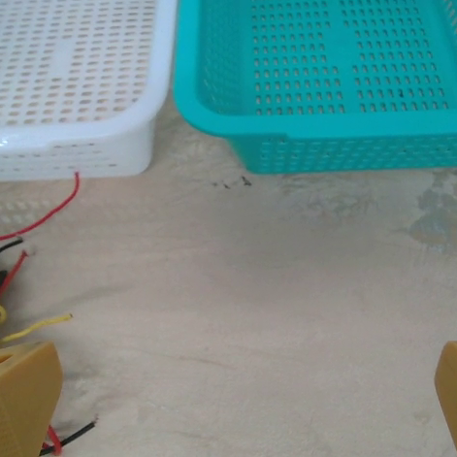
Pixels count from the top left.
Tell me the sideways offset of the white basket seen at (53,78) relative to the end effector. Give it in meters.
Left 0.183 m.

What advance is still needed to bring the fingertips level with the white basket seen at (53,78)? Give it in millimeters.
Approximately 307 mm.

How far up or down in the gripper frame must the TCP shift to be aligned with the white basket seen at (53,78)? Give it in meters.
Up 0.033 m.

